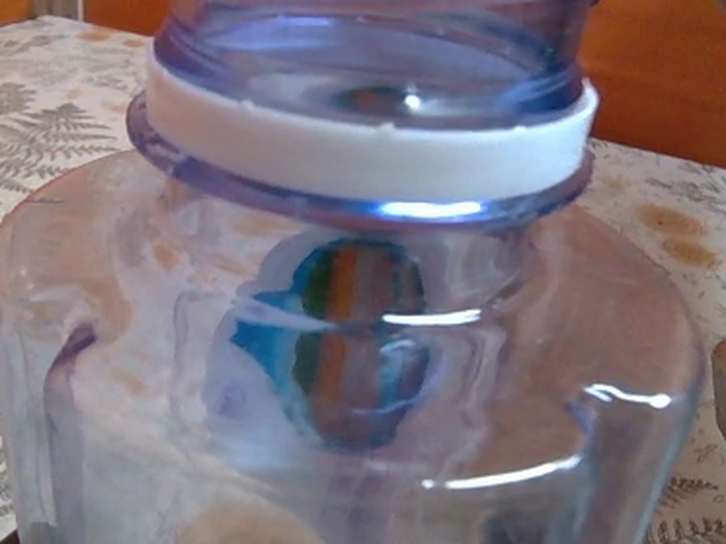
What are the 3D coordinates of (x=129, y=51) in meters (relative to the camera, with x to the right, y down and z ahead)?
(-0.197, -0.187, 0.630)

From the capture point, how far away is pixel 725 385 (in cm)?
18.1

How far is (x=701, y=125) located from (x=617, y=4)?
0.113 metres

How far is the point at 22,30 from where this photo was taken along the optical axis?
0.646 metres

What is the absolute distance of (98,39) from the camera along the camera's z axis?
0.648 m

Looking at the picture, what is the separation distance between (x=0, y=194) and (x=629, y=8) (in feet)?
1.531

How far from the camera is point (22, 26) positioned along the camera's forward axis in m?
0.652

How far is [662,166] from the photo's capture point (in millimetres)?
559

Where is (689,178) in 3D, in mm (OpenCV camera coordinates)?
(218, -63, 546)

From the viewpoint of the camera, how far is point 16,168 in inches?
16.12

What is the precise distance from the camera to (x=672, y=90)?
0.612 metres

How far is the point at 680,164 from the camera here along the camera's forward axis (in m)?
0.568

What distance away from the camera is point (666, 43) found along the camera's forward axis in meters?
0.600

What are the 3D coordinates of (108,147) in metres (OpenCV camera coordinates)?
(-0.156, -0.077, 0.452)
